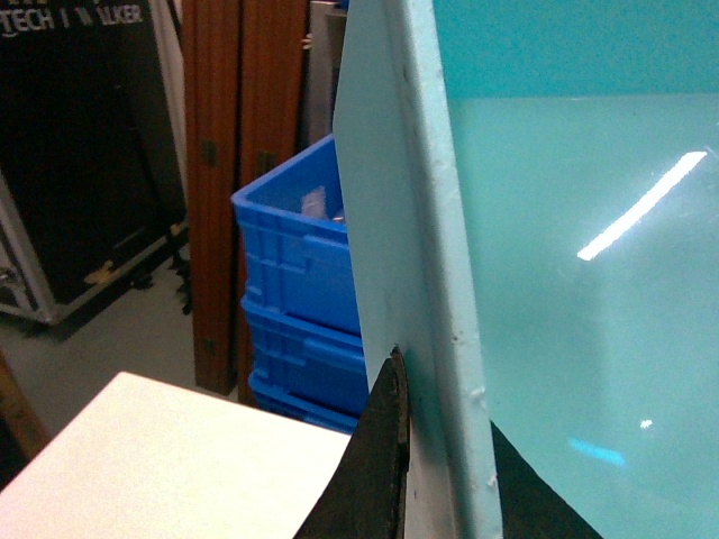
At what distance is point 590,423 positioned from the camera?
6.42 inches

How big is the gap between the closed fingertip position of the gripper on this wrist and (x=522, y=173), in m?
0.103

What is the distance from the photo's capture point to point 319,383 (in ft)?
2.074

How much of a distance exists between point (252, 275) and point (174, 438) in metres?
0.221

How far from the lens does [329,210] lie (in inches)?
32.97

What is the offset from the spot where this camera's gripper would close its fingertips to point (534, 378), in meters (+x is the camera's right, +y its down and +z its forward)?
(0.050, 0.012, 0.061)

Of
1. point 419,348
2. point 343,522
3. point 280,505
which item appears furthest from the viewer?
point 280,505

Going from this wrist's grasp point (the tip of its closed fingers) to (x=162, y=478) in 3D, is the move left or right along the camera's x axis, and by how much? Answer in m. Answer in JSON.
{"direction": "left", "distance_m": 0.227}

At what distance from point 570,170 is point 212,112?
0.940 metres

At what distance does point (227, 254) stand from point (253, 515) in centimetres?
75.4

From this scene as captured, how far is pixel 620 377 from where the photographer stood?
0.543ft

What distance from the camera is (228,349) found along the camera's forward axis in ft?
4.122

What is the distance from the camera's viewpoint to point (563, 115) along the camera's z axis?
0.560 feet

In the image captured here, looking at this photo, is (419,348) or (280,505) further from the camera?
(280,505)

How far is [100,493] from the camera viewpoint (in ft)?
1.510

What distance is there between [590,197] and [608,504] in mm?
114

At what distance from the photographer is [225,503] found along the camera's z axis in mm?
456

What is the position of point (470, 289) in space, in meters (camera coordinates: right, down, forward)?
(0.014, 0.001, 0.063)

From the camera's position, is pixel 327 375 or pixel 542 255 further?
pixel 327 375

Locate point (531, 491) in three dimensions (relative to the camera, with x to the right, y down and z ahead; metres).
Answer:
(0.023, 0.030, 0.063)

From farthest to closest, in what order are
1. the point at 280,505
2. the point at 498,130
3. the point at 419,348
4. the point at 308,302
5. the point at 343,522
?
the point at 308,302 > the point at 280,505 > the point at 498,130 > the point at 419,348 > the point at 343,522

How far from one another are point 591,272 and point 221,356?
123.2cm

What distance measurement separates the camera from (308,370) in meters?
0.625

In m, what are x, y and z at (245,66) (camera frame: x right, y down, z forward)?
(-0.249, -0.429, 0.902)

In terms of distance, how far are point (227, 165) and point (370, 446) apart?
1.018 meters

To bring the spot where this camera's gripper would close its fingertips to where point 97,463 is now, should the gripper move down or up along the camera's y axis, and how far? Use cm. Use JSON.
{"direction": "down", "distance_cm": 17.5}
